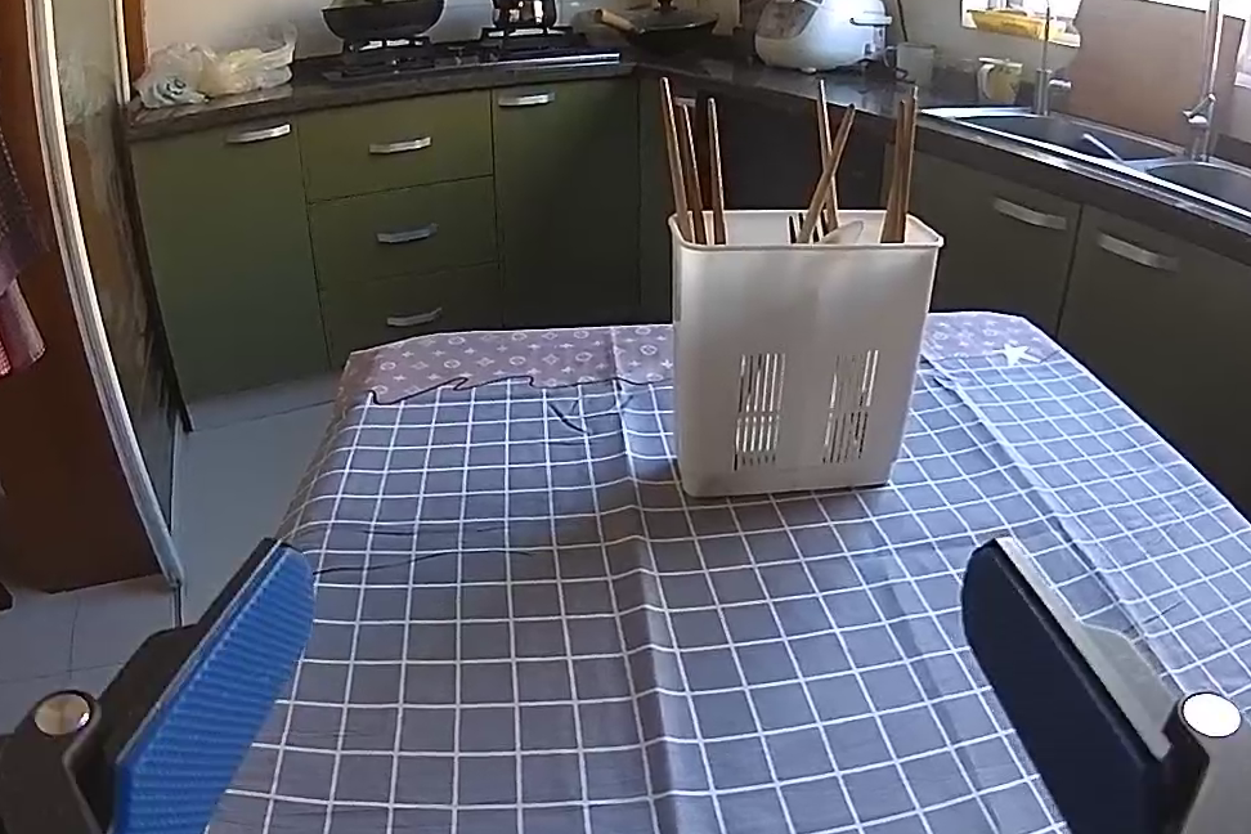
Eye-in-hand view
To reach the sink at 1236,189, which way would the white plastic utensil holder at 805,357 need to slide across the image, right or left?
right
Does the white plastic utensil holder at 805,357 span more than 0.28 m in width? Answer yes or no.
no
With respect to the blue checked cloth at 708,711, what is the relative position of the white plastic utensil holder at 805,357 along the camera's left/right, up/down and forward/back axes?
right 0.060 m; up 0.152 m; forward 0.104 m
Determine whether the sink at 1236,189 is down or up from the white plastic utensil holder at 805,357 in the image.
up
